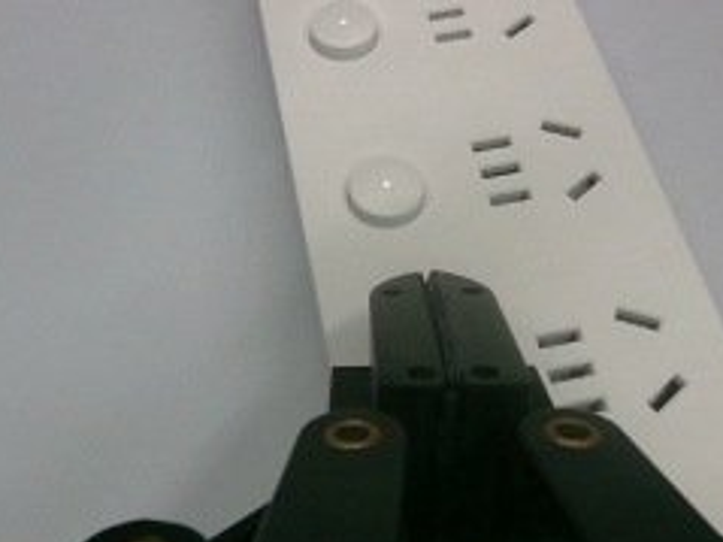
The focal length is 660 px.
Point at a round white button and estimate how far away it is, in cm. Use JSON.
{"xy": [340, 40], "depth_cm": 14.1}
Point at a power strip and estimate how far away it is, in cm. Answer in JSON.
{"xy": [473, 171], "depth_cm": 12.9}
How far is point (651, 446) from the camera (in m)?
0.108
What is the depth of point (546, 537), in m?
0.069
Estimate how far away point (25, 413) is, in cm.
14.2
